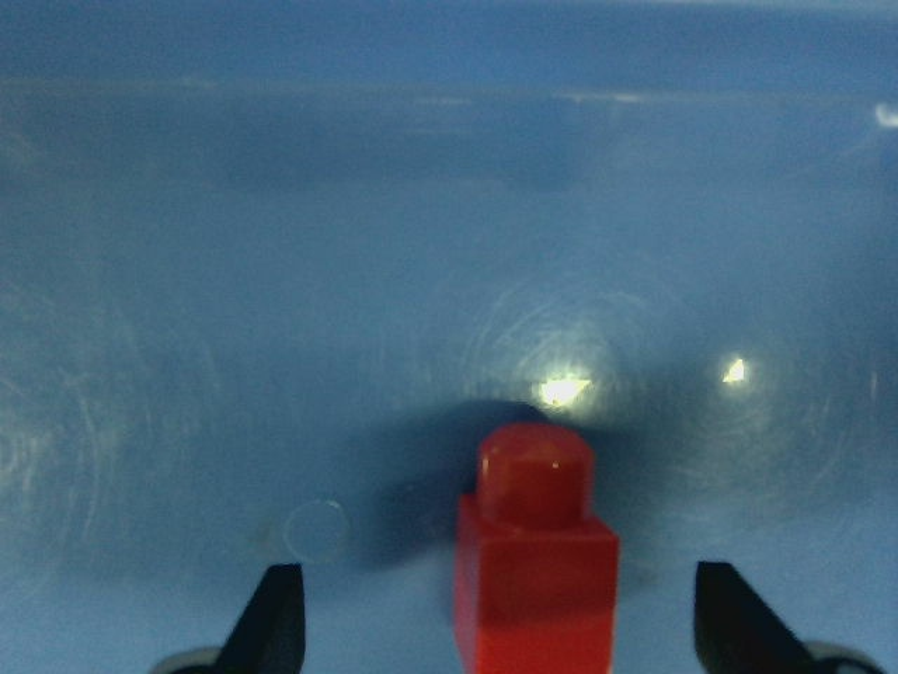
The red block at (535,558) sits 2.0 cm from the gripper's fingertips.
